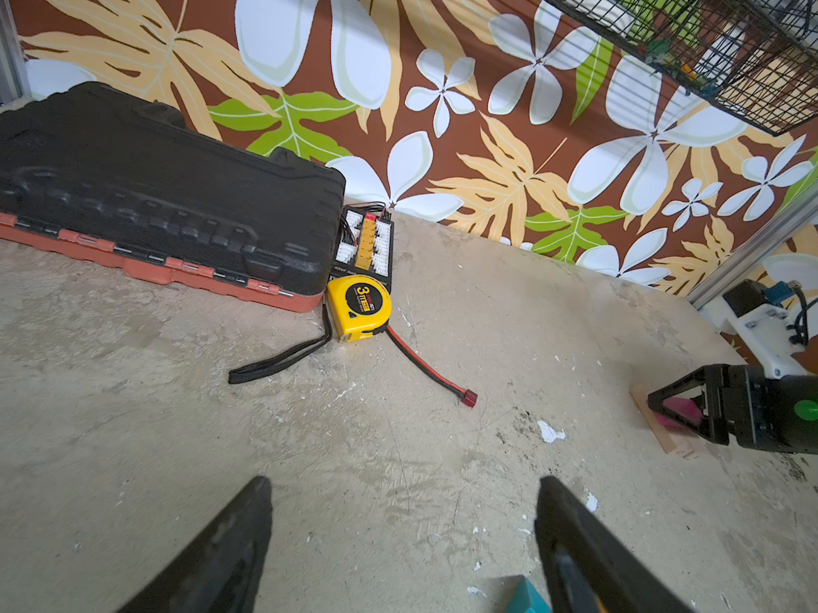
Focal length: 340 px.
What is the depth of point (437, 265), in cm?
45.9
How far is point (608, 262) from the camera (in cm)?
69.5
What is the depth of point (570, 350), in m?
0.44
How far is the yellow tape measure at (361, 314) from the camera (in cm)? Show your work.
Real size ≈ 5.9 cm
Opposite edges: (352, 275), (367, 338)
Size in the image = √((367 − 352)² + (338 − 275)²) = 65 px
Depth = focal length × real size / size in the image = 340 × 5.9 / 65 = 30.9 cm
